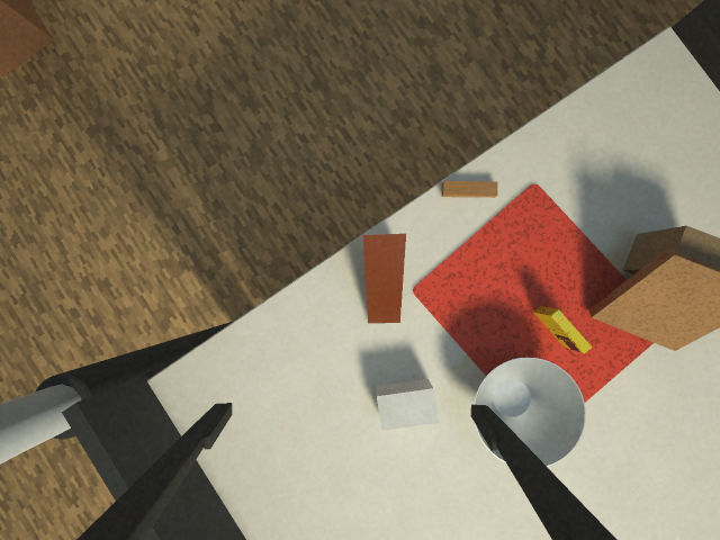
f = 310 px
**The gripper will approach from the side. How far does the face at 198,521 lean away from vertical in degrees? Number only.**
0

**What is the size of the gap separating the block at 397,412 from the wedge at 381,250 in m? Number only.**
0.08

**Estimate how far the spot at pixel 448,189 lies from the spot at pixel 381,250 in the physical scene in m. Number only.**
0.16

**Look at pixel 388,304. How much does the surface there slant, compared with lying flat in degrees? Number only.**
47

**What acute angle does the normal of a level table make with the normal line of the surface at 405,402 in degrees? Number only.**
0

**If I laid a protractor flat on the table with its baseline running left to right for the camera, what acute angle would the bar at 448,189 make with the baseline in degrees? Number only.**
1

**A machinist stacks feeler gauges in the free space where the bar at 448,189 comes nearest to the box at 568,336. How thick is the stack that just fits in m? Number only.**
0.16

